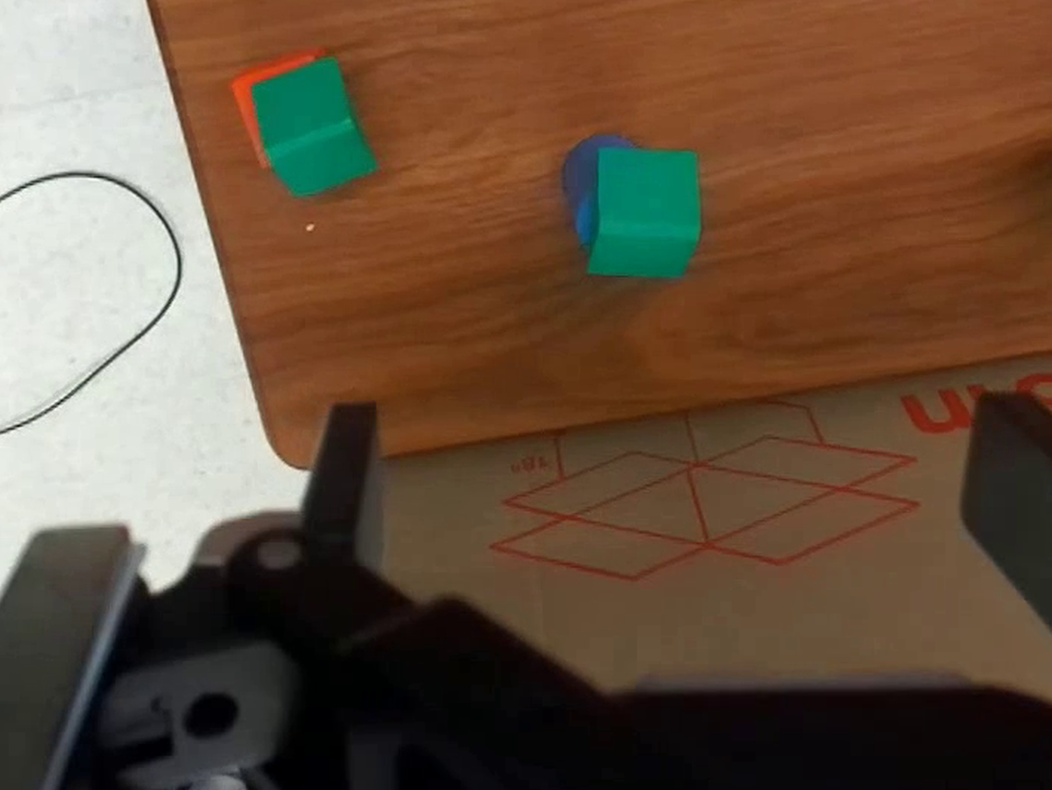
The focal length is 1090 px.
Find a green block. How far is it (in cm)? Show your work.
Location: (320, 156)
Edge pixels: (287, 72), (332, 187)
Size in pixels = √((332 - 287)² + (187 - 72)²) = 123 px
True size ≈ 4.0 cm
Distance from the camera = focal length × true size / size in pixels = 1090 × 4.0 / 123 = 35.4 cm
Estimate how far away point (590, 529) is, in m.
0.42
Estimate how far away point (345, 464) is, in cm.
13.6
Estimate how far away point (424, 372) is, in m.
0.43
